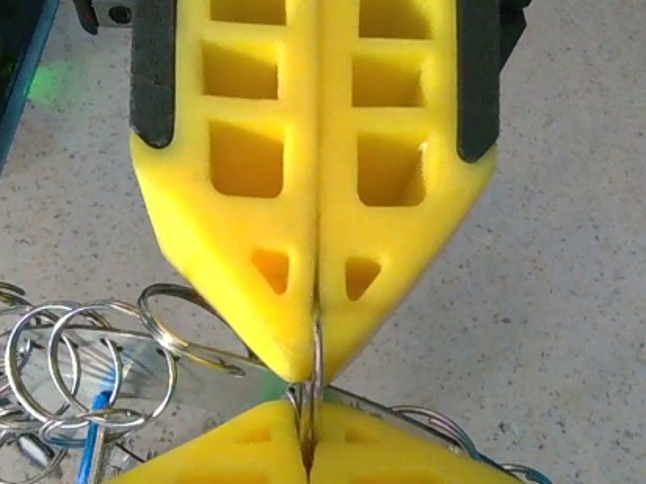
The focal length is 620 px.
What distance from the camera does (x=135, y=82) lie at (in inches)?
3.16

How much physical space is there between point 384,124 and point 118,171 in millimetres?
309

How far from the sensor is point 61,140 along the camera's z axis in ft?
1.198

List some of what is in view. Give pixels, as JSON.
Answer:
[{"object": "keyring", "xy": [317, 364]}]

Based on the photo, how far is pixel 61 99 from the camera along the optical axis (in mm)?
383

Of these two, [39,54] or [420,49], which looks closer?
[420,49]

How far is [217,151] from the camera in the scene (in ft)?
0.273

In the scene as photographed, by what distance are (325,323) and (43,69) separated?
1.259 ft

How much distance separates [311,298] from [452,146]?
28 millimetres

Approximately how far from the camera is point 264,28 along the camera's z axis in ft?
0.270

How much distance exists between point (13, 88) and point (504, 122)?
1.133 feet

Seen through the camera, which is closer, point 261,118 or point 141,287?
point 261,118

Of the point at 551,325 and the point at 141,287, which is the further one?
the point at 551,325

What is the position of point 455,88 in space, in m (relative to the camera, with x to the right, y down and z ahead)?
(0.018, -0.021, 0.085)

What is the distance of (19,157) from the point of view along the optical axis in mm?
352

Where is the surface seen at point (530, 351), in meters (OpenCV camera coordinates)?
(0.118, 0.062, 0.356)

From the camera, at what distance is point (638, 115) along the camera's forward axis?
1.655 ft

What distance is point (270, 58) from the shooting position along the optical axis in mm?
83
